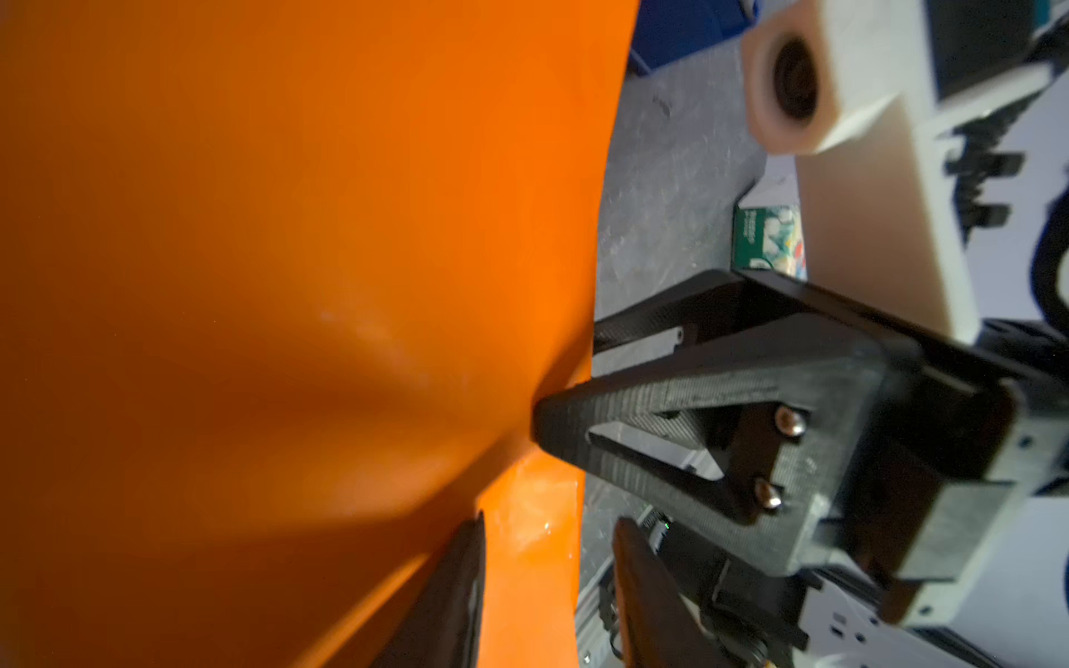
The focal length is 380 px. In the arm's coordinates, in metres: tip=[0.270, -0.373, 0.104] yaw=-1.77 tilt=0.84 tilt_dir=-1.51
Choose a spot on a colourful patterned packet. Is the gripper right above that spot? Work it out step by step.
Colourful patterned packet: at (770, 237)
Going straight down, the gripper lands at: (497, 515)
Offset right in the picture ≈ 0.391 m
Offset up in the picture ≈ 0.054 m
Picture right, in the arm's axes = (cos(yaw), sin(yaw)) = (cos(-1.77), sin(-1.77)) = (-0.198, -0.980)
Picture up, in the arm's axes = (-sin(yaw), cos(yaw)) = (0.980, -0.198)
Move = offset right × picture right + offset up × picture up = 0.391 × (-0.198, -0.980) + 0.054 × (0.980, -0.198) = (-0.024, -0.394) m
Goal = tip + move = (0.270, -0.373) + (-0.024, -0.394) = (0.246, -0.767) m
Distance to move = √((-0.024)² + (-0.394)²) = 0.395 m
Lined up (within 0.02 m)? 0.395 ≥ 0.02, so no
